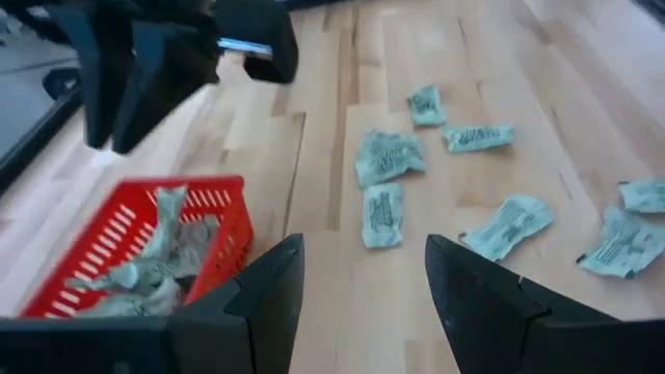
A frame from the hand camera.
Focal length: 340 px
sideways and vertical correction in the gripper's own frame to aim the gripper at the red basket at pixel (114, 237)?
0.177 m to the left / 0.064 m down
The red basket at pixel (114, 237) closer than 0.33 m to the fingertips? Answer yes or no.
yes
